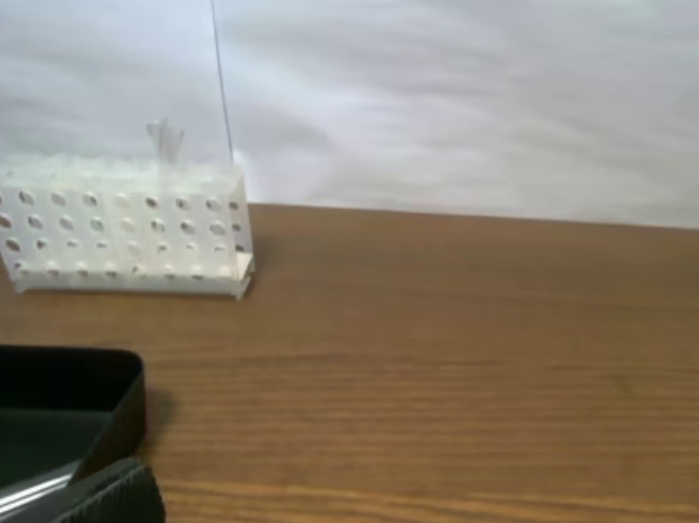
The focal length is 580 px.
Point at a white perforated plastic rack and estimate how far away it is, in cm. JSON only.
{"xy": [106, 225], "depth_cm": 43.5}
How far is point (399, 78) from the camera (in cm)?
55.7
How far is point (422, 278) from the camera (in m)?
0.51
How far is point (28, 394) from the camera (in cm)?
33.8
